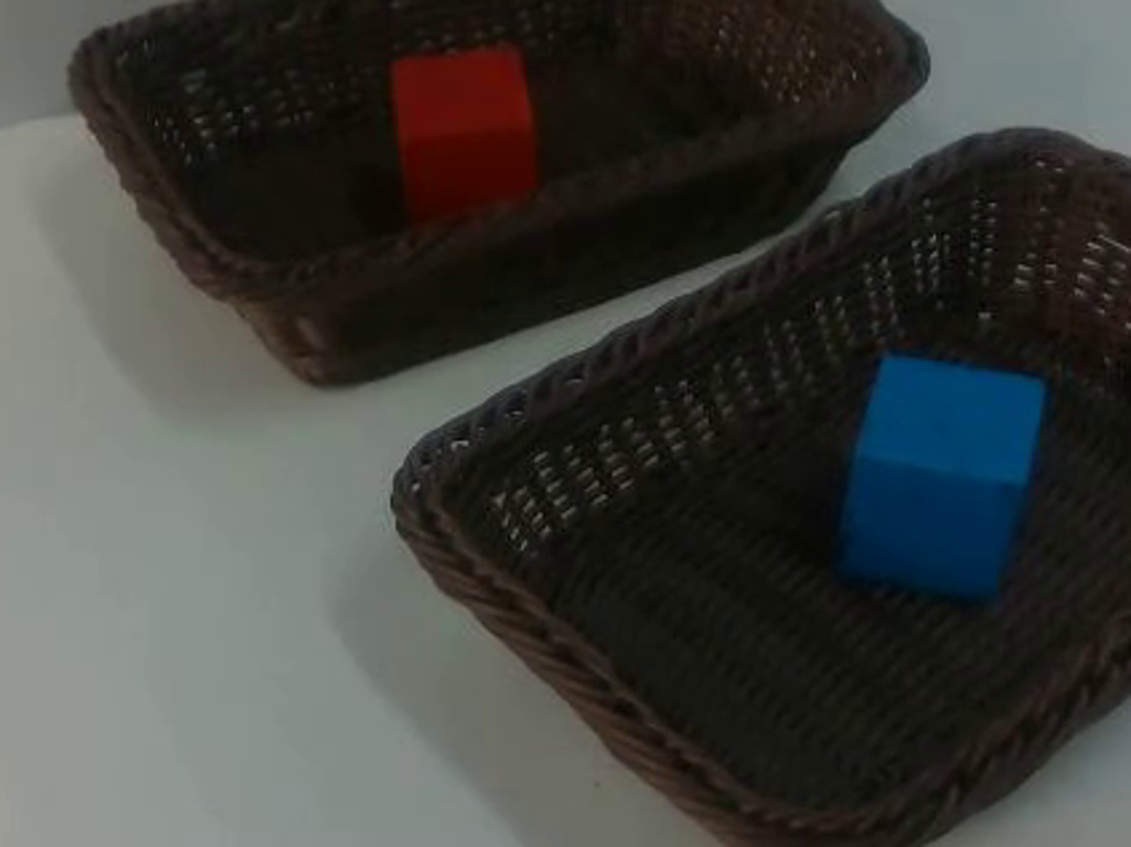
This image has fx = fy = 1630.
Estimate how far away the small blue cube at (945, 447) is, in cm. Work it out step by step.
True size ~ 6.9 cm
Opposite edges: (917, 589), (962, 366)
Apparent size = sqrt((962 - 917)**2 + (589 - 366)**2) = 227 px
Distance from the camera = focal length * true size / apparent size = 1630 * 6.9 / 227 = 49.5 cm
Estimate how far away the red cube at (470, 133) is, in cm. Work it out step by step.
True size ~ 4.9 cm
Opposite edges: (398, 142), (534, 126)
Apparent size = sqrt((534 - 398)**2 + (142 - 126)**2) = 137 px
Distance from the camera = focal length * true size / apparent size = 1630 * 4.9 / 137 = 58.3 cm
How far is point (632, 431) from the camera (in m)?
0.534
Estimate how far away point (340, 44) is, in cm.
67.5
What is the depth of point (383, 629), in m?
0.531
